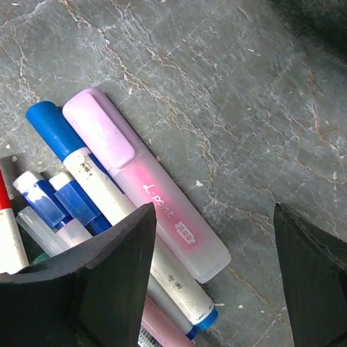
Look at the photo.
closest to fingertips between the blue cap at 52,126 and the pink highlighter at 152,195 - The pink highlighter.
